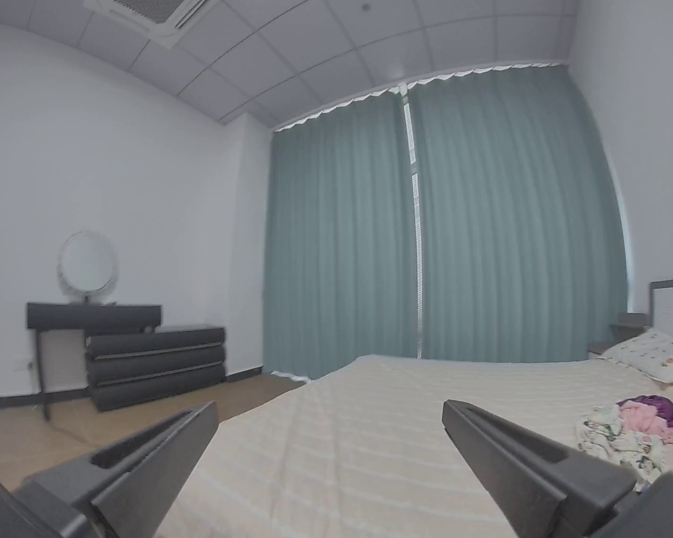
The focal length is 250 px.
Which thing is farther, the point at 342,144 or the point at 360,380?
the point at 342,144

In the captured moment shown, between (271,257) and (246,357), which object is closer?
(246,357)

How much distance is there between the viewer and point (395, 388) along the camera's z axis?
983mm

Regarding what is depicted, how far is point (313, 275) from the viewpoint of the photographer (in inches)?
92.55

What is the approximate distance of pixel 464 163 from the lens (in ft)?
5.967

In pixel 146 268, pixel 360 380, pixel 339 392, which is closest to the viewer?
pixel 339 392

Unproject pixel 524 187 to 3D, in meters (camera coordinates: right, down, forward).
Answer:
(1.445, -0.649, 1.590)

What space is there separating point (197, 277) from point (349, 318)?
1564 millimetres

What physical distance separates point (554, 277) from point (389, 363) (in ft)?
4.479

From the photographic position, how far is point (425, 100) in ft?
6.607

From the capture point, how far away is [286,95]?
2.270 meters

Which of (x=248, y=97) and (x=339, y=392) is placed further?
(x=248, y=97)

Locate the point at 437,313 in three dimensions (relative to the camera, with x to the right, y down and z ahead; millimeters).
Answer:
(780, 337, 1811)

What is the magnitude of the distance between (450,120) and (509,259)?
1294mm

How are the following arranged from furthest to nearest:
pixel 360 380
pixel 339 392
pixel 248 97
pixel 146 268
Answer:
pixel 248 97
pixel 146 268
pixel 360 380
pixel 339 392

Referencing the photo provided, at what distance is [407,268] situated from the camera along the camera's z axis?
6.430 feet

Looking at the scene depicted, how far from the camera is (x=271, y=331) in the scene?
2502 millimetres

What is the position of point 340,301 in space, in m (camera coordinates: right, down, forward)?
(0.032, 0.293, 2.195)

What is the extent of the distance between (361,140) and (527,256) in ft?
5.842

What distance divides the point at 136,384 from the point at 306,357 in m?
1.500

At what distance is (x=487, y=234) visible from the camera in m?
1.700

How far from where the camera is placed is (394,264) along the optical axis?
2.017m

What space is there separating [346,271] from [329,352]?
76.0cm
